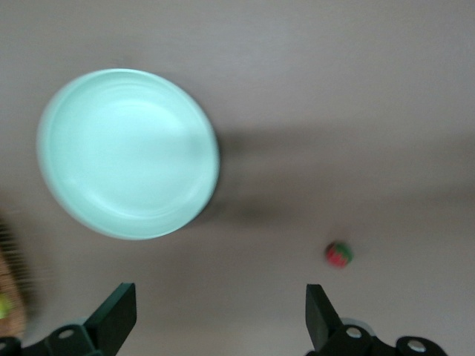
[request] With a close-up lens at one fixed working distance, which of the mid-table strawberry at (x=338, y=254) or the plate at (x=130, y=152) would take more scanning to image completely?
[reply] the plate
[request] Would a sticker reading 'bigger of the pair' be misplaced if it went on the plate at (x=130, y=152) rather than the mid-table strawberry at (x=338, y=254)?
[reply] no
